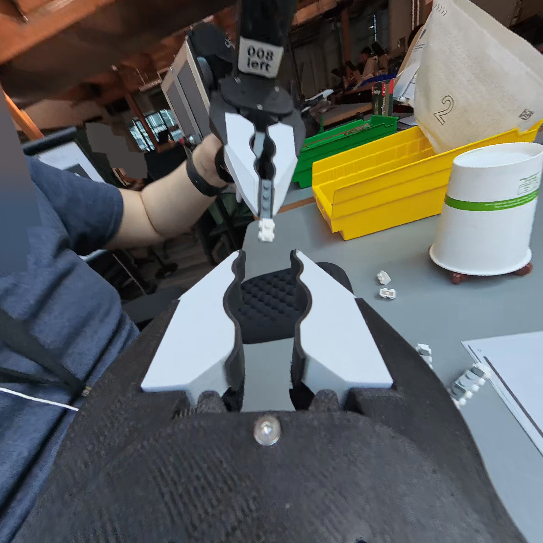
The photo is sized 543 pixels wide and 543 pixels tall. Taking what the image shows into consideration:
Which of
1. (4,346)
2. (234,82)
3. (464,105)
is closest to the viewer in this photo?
(4,346)

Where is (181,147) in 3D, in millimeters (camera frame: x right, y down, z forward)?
(-498, -690, 1264)

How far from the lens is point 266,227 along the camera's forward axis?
169mm

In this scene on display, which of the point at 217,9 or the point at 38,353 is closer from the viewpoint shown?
the point at 38,353

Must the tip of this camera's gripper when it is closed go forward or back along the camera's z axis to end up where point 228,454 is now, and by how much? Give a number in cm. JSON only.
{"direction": "back", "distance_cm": 10.7}

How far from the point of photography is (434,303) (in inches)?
10.03

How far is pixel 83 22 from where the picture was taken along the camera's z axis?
3525 mm

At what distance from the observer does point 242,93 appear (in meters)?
0.218

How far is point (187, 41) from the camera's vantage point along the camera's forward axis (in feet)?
1.478

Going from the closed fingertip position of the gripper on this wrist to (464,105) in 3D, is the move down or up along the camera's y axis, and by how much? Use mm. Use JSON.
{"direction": "up", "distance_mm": 243}

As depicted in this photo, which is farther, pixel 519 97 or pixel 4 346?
pixel 519 97

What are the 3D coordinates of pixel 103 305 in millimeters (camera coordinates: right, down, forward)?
(-193, 39, 262)

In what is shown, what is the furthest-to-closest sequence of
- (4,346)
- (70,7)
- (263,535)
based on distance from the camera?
(70,7) > (4,346) > (263,535)

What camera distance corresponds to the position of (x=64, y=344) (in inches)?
8.29

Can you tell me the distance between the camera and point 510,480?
141mm

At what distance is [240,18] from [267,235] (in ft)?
0.583

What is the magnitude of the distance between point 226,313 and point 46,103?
7.222m

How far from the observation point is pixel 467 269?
0.818ft

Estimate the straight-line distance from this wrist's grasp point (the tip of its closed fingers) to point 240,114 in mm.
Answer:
146

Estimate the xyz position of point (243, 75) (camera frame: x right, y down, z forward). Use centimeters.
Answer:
(-2.8, -19.7, 22.9)

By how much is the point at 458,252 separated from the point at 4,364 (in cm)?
42.6

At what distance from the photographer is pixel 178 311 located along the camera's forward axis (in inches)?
3.45

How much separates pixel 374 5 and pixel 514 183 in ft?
25.275

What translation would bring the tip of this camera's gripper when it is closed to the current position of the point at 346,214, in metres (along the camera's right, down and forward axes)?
(0.125, -0.081, 0.220)

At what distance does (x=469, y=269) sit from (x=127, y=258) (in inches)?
34.76

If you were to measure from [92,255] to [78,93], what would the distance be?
22.444ft

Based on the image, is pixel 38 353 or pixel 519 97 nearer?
pixel 38 353
